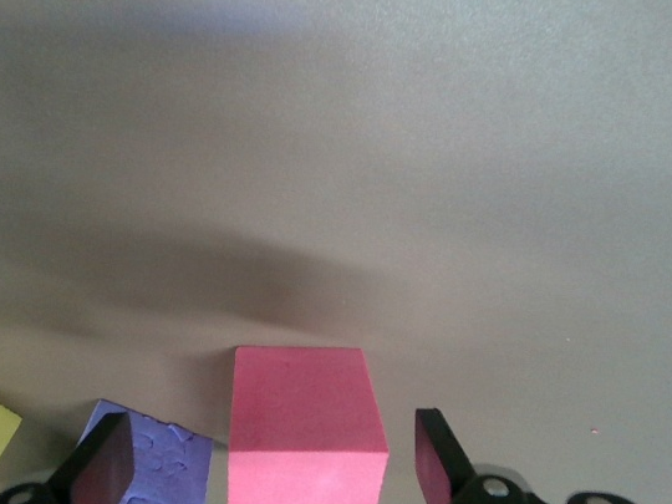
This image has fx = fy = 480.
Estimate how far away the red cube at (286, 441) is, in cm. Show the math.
Physical span ≈ 5.8 cm
Opposite edges: (229, 441), (386, 441)
Span in the image = 386 - 229 = 157 px
Distance from the camera = focal length · physical span / span in the image = 480 · 5.8 / 157 = 17.7 cm
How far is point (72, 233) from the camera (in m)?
0.194
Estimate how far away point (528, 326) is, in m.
0.223
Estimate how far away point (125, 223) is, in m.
0.194
